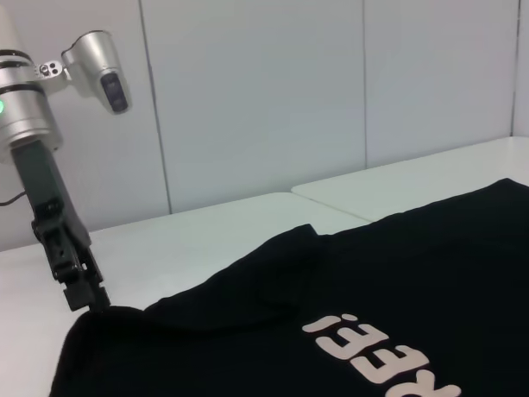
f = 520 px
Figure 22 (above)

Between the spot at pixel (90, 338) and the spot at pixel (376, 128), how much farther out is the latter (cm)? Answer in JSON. {"value_cm": 56.5}
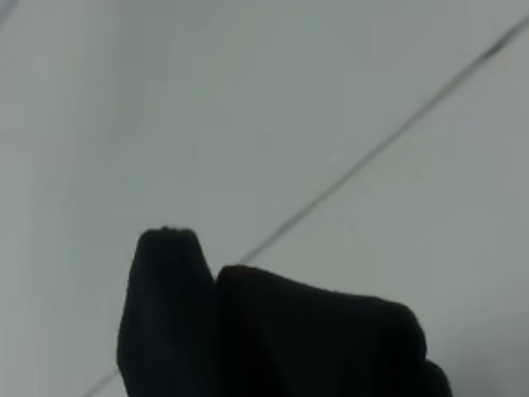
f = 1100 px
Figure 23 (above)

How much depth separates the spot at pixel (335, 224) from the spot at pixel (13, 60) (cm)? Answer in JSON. {"value_cm": 59.7}
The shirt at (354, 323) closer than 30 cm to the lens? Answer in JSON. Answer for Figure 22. {"value": false}
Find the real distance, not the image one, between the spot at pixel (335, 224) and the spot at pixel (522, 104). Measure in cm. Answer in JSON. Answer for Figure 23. {"value_cm": 8.9}
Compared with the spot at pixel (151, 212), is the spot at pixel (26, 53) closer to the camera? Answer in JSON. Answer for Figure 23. {"value": false}
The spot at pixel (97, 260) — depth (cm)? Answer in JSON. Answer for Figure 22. {"value_cm": 66.5}
